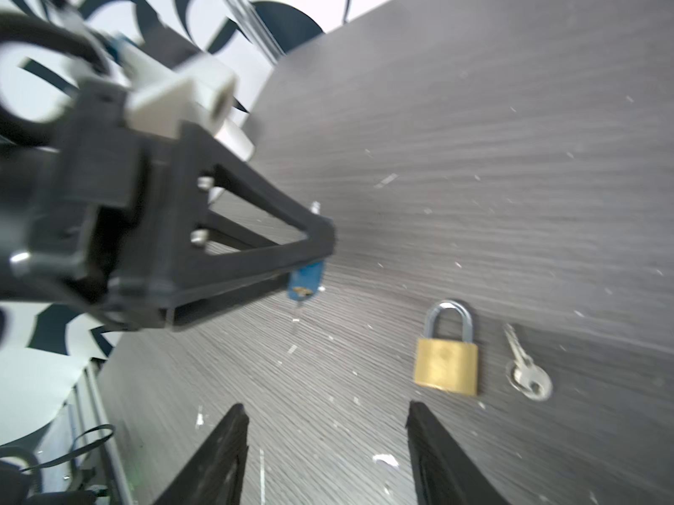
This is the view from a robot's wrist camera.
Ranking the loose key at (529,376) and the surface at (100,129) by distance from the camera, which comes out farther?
The loose key at (529,376)
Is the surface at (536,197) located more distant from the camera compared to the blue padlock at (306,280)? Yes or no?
Yes
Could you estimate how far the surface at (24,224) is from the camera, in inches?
3.5 in
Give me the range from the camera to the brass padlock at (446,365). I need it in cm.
16.9 cm
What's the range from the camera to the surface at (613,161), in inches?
7.0 in
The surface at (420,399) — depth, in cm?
17.8 cm
